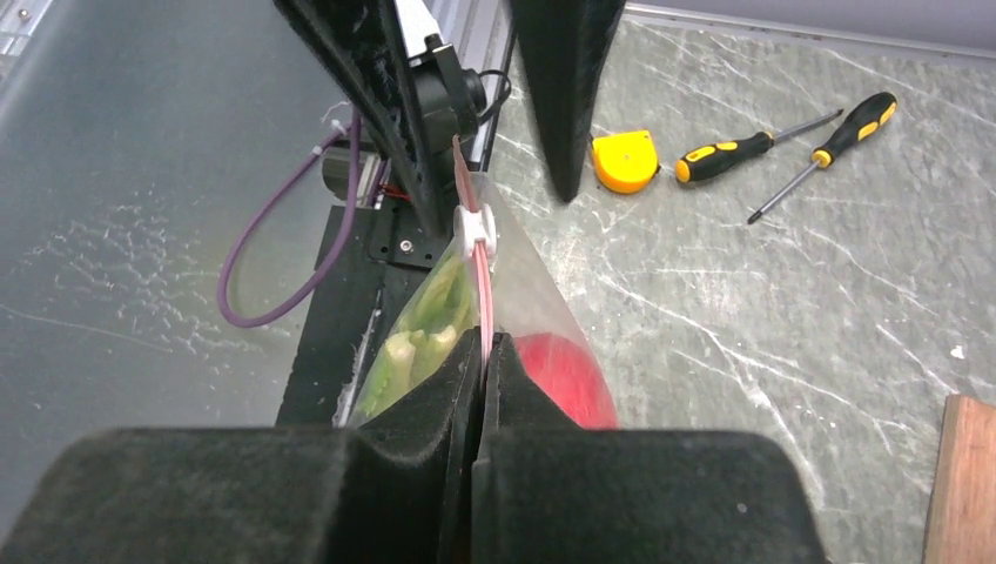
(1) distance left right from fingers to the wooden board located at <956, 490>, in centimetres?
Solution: 35.0 cm to the right
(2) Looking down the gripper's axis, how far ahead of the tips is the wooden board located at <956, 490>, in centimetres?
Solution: 4.6 cm
